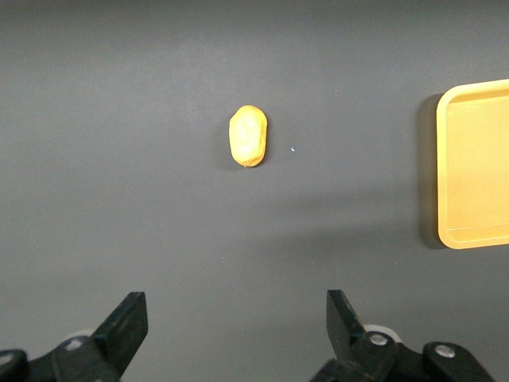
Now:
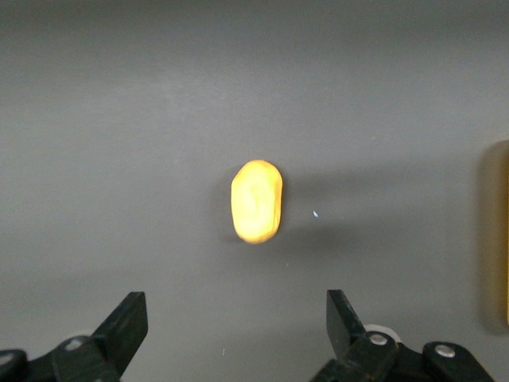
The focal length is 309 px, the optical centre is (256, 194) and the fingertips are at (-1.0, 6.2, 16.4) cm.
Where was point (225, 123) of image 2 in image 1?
[226, 79]
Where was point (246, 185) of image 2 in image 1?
[239, 122]
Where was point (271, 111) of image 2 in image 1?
[260, 71]
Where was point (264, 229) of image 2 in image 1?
[252, 154]
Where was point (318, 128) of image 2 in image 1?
[294, 83]
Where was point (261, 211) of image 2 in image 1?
[250, 140]
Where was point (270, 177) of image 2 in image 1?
[257, 117]
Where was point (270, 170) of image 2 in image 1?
[258, 112]
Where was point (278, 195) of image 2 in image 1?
[263, 130]
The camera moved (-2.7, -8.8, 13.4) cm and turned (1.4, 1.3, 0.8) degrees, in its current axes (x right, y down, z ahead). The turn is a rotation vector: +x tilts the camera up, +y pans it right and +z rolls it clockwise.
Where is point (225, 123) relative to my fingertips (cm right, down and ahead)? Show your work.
Match in image 1: (226, 79)
Lens distortion: small
Without the rotation = (226, 79) rotated by (-1.4, -1.3, -0.8) degrees = (218, 88)
Shift in y = 88 − 123 = -35 px
Pixels from centre = 88 − 194 = -106 px
Depth = (focal length × move down − pixels from centre × move ahead) ÷ shift = (309 × (-8.8) − (-106) × 13.4) ÷ (-35) = (-2719.2 − (-1420.4)) ÷ (-35) = -1298.8 ÷ (-35) = 37.1 cm
Right of the camera = (x − centre x) × depth ÷ focal length = (225 − 256) × 37.1 ÷ 309 = -3.7 cm
Down from the camera = (y − centre y) × depth ÷ focal length = (123 − 194) × 37.1 ÷ 309 = -8.5 cm
From the fingertips = (right, down, depth) − fingertips = (-3.7, -8.5, 37.1) − (-1.0, 6.2, 16.4) = (-2.7, -14.7, 20.7) cm
Is that point where the fingertips would close? no
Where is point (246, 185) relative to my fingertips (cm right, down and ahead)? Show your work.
Match in image 1: (239, 122)
Lens distortion: small
Without the rotation = (239, 122) rotated by (-1.4, -1.3, -0.8) degrees = (231, 130)
Shift in y = 130 − 185 = -55 px
Pixels from centre = 130 − 194 = -64 px
Depth = (focal length × move down − pixels from centre × move ahead) ÷ shift = (309 × (-8.8) − (-64) × 13.4) ÷ (-55) = (-2719.2 − (-857.6)) ÷ (-55) = -1861.6 ÷ (-55) = 33.8 cm
Right of the camera = (x − centre x) × depth ÷ focal length = (246 − 256) × 33.8 ÷ 309 = -1.1 cm
Down from the camera = (y − centre y) × depth ÷ focal length = (185 − 194) × 33.8 ÷ 309 = -1.0 cm
From the fingertips = (right, down, depth) − fingertips = (-1.1, -1.0, 33.8) − (-1.0, 6.2, 16.4) = (-0.1, -7.2, 17.4) cm
Is that point where the fingertips would close? no
